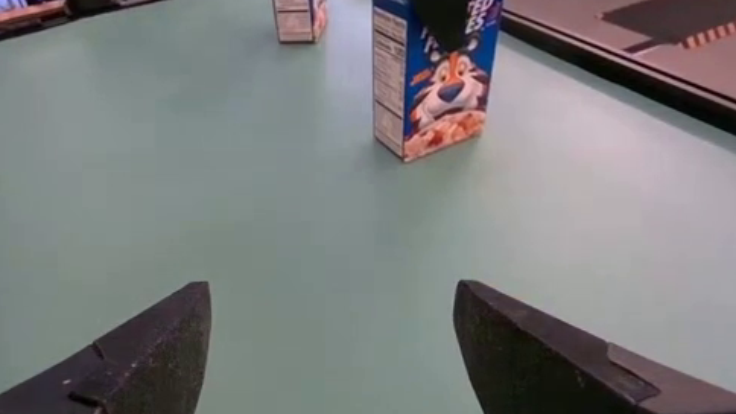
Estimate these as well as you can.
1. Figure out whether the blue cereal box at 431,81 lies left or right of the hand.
right
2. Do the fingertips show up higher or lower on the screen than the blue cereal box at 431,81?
lower
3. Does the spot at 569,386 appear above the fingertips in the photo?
no
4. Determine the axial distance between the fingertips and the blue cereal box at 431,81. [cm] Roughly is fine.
25
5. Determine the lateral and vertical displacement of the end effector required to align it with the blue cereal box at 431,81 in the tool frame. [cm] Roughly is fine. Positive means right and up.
[8, 3]
